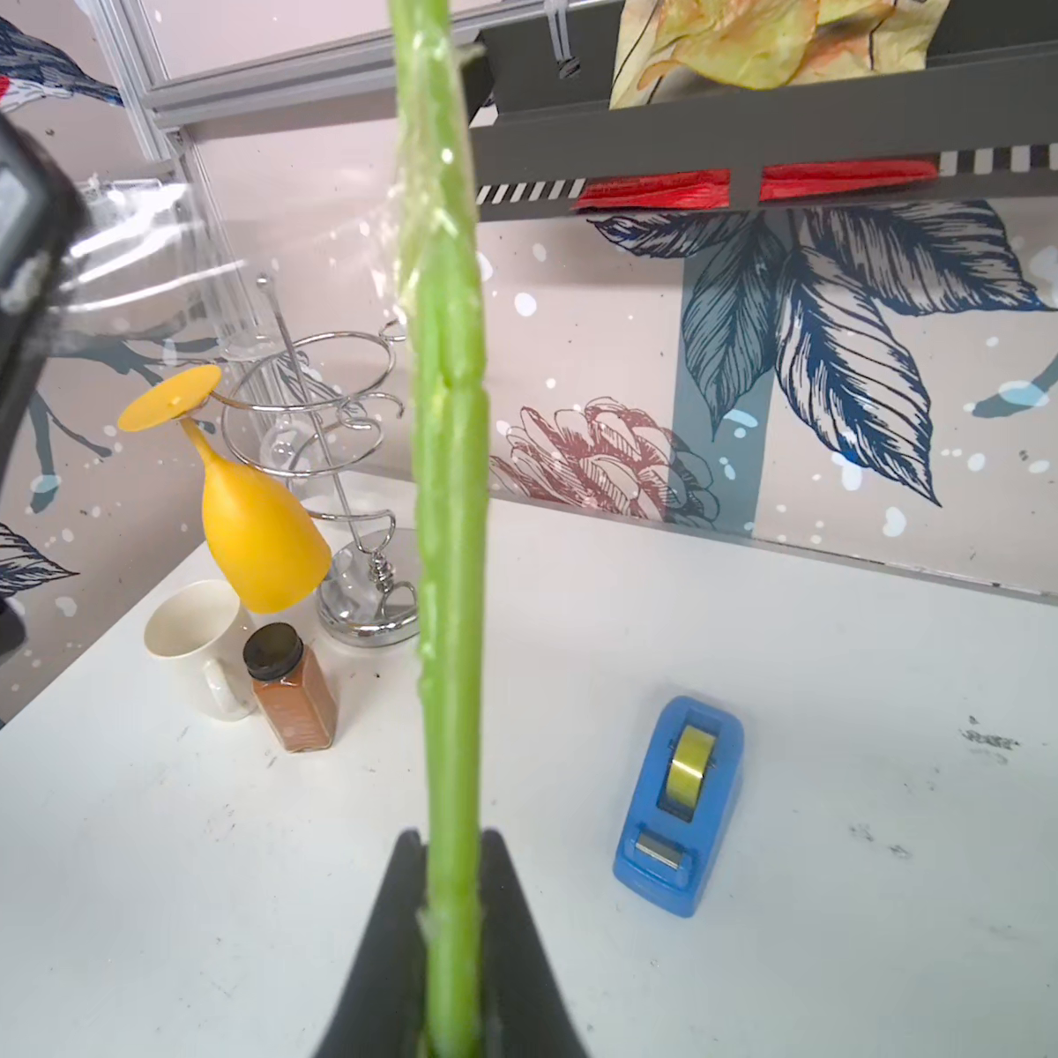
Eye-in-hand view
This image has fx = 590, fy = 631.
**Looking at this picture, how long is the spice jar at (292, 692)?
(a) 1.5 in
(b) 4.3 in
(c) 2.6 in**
(b)

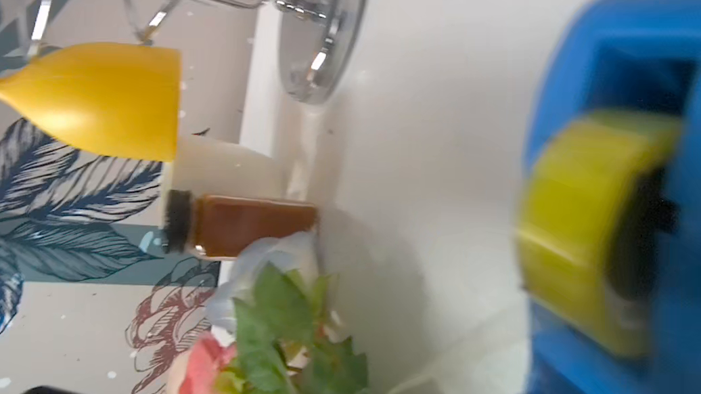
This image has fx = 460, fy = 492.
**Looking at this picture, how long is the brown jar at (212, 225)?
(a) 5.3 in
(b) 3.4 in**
(b)

